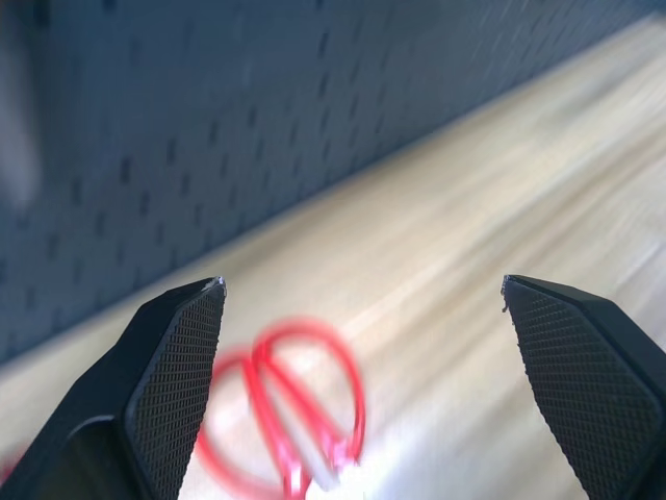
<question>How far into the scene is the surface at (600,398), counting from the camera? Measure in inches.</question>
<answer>2.7</answer>
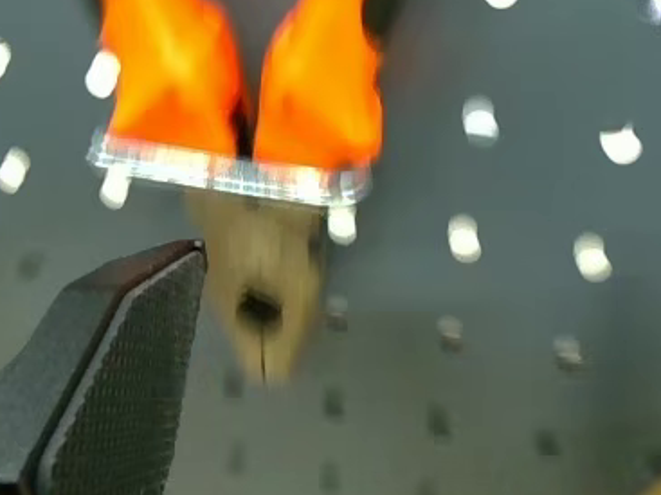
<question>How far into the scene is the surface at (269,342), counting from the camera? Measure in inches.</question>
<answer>5.6</answer>
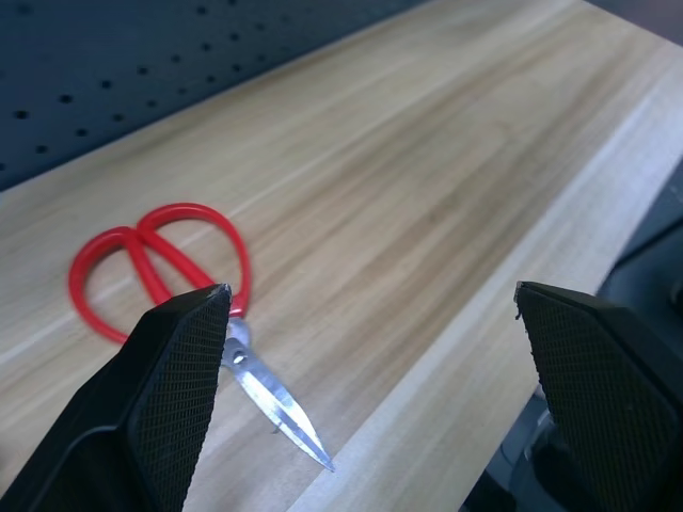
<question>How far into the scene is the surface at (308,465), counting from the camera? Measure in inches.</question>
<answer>7.3</answer>
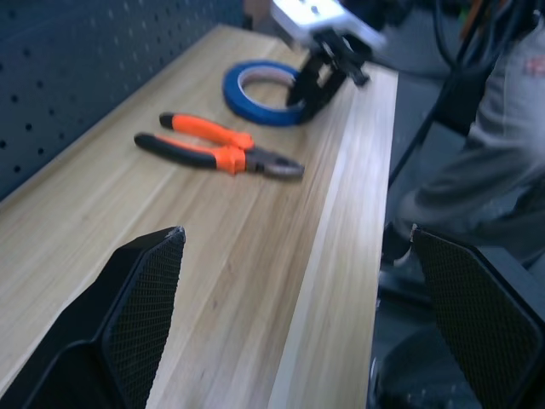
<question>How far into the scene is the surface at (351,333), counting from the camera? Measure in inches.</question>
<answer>8.9</answer>
